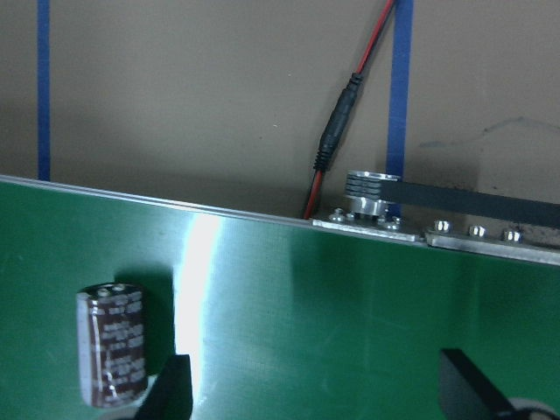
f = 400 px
Prompt: left or right of the jaws: the capacitor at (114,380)
Options: right | left
Response: left

Prompt: Forward distance along the gripper's pointing direction, fingertips to the capacitor?
Options: 32 mm | 68 mm
Response: 32 mm

Prompt: Give the vertical distance between the gripper's pointing direction and the capacitor in the hand-mounted camera view.
Options: 26 mm up | 26 mm down
Response: 26 mm down

